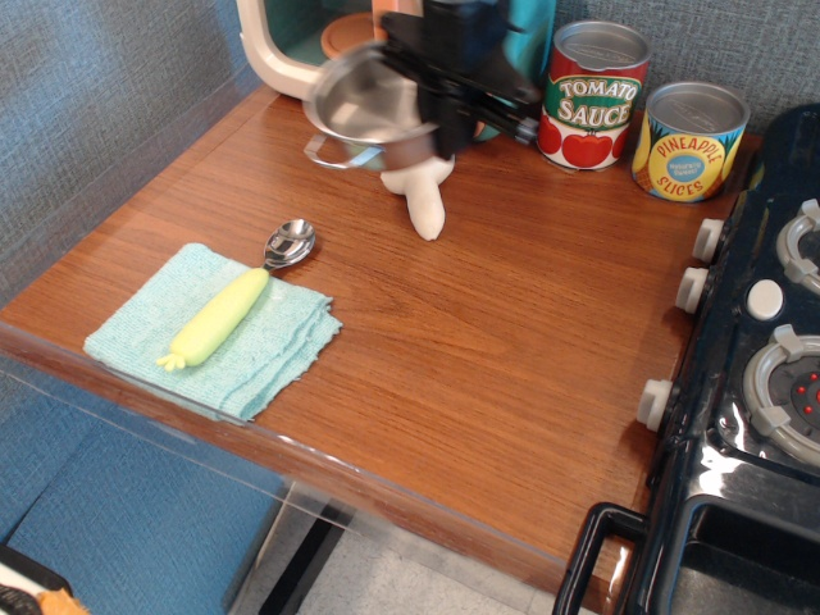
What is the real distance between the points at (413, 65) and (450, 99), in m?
0.03
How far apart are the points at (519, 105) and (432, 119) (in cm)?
6.2
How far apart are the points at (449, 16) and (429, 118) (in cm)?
7.1
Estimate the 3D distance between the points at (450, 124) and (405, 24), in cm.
5.9
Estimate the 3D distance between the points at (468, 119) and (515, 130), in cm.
2.8
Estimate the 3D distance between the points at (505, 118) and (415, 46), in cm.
6.2
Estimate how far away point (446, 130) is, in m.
0.43
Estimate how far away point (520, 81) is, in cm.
39.7
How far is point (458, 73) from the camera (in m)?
0.40
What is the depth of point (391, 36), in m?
0.42
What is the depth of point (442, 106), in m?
0.45
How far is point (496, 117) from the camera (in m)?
0.41
